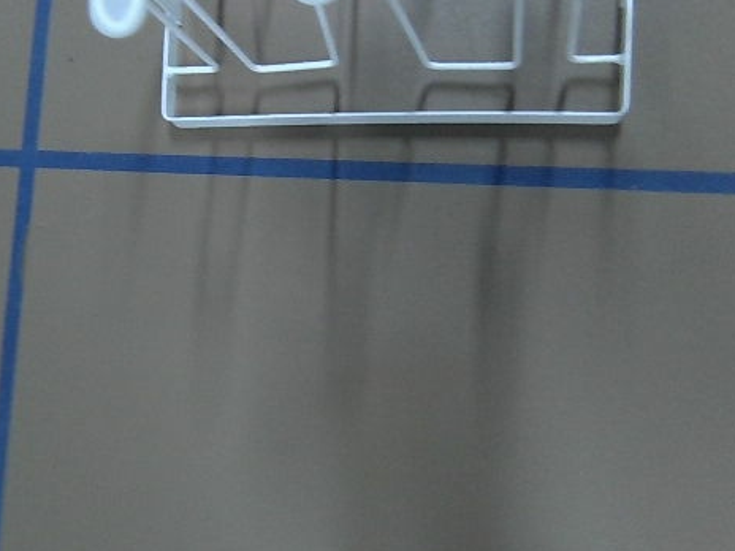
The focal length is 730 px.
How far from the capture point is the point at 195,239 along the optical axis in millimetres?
382

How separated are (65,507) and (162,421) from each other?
0.072 metres

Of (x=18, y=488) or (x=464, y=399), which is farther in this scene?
(x=18, y=488)

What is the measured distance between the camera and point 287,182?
14.83 inches

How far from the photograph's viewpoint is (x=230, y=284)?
0.378 metres

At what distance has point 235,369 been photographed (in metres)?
0.376

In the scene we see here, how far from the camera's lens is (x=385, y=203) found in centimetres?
36.9

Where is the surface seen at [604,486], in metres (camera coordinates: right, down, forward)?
(0.109, 0.098, 0.348)

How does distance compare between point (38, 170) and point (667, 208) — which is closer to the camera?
point (667, 208)

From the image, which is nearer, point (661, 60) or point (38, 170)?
point (661, 60)

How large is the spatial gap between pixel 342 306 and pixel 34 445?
0.187 meters

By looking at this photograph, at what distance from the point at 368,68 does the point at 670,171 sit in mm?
153

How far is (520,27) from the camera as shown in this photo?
0.359 m

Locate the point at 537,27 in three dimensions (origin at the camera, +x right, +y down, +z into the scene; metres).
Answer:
(0.083, -0.121, 0.362)

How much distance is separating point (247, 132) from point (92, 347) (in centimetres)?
14.3

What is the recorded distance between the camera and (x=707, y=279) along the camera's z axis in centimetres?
34.7

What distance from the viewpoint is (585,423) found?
0.351m

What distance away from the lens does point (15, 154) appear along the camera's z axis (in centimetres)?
40.0

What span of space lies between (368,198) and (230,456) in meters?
0.150

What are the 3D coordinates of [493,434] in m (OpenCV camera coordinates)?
(0.060, 0.076, 0.357)

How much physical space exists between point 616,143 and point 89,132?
0.901 feet
